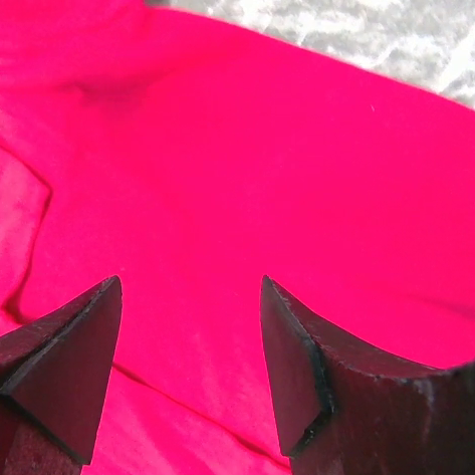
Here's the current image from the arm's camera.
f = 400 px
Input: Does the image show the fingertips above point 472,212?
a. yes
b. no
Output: b.
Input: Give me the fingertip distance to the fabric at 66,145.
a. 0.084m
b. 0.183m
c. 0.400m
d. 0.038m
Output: b.
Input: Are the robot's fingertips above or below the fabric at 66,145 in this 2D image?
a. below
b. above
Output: a.
